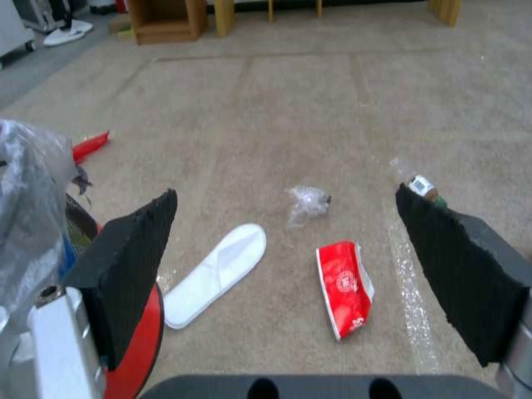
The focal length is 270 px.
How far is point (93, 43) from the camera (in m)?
1.809
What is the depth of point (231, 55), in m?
1.480
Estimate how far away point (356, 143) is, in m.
0.896
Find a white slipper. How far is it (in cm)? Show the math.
Position in the image: (216, 271)
Edge pixels: (200, 262), (227, 290)
Span in pixels = sqrt((227 - 200)^2 + (290 - 262)^2) = 39 px
Actual span ≈ 9.1 cm
Depth = focal length * actual span / span in pixels = 270 * 9.1 / 39 = 63.0 cm
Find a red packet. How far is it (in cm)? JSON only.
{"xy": [343, 289], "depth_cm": 54.9}
